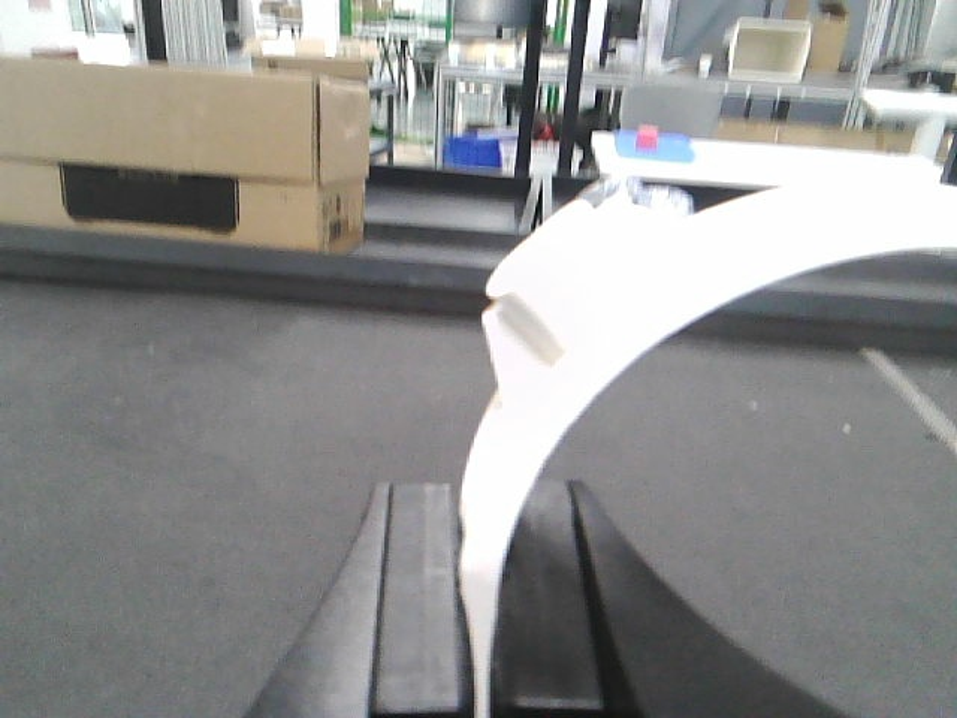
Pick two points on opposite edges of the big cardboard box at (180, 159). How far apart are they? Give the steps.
True span ≈ 20.9 cm
Opposite edges: (176, 236), (186, 70)
Span in the image = sqrt((186 - 176)^2 + (236 - 70)^2) = 166 px
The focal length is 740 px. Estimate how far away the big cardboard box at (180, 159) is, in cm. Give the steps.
Depth = focal length * true span / span in the image = 740 * 20.9 / 166 = 93.2 cm
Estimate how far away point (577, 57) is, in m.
1.864
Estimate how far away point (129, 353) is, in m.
0.843
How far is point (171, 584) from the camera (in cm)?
54.0
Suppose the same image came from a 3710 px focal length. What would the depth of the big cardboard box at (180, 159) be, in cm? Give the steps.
Depth = focal length * true span / span in the image = 3710 * 20.9 / 166 = 467.1 cm
